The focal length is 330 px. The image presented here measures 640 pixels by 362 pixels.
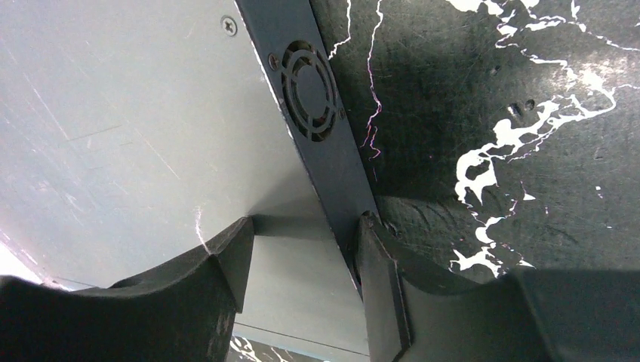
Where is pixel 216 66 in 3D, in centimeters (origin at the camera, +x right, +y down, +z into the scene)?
(-3.5, -3.9, 10.9)

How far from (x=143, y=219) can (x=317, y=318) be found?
0.120 metres

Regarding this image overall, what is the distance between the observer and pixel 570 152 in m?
0.117

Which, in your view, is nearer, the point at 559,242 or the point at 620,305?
the point at 620,305

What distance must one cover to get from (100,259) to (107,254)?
2.3 centimetres

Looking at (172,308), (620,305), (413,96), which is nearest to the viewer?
(620,305)

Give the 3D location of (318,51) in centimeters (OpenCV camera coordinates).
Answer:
(-0.1, -5.2, 12.9)

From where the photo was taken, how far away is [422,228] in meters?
0.166

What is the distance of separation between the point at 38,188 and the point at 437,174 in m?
0.283

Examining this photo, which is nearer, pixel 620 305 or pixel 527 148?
pixel 620 305

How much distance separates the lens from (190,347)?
0.237ft

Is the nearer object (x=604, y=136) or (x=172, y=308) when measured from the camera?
(x=172, y=308)

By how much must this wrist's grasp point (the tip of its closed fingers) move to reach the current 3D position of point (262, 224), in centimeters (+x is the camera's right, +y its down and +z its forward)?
(-1.9, 0.0, -0.1)

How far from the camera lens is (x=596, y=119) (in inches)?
4.26

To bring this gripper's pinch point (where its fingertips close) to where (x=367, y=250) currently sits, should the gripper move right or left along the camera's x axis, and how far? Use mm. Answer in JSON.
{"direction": "right", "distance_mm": 24}

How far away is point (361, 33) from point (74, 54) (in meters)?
0.120

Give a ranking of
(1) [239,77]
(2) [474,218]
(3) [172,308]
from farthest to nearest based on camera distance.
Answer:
(2) [474,218], (1) [239,77], (3) [172,308]

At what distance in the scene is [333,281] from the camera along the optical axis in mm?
151

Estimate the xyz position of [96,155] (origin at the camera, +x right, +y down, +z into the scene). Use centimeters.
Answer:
(-12.2, -1.6, 17.7)

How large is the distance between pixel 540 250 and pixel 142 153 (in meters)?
0.191

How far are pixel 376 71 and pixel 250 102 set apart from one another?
0.053m

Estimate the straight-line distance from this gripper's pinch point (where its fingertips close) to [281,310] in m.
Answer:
0.070

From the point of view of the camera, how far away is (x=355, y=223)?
148 millimetres

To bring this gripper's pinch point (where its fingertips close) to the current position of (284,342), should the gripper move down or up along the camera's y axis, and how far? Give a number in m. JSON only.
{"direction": "down", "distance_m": 0.086}

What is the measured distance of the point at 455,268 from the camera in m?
0.173

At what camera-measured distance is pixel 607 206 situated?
0.122 meters

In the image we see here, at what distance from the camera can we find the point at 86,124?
16.4cm
